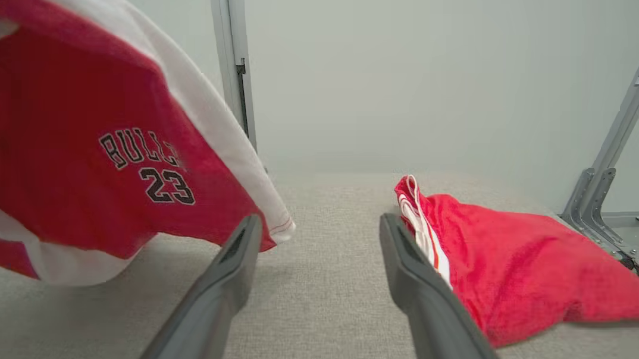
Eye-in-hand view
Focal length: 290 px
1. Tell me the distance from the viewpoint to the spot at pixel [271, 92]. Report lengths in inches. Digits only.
28.6
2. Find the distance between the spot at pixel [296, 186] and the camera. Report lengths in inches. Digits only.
16.2
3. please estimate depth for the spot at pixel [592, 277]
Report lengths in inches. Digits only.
9.0
